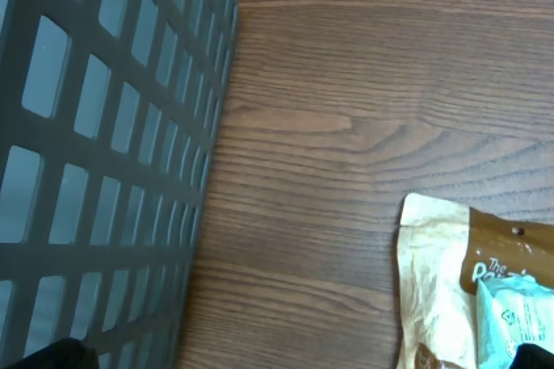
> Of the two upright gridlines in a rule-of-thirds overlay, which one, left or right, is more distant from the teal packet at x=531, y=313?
left
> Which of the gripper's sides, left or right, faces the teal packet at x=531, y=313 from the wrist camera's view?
right
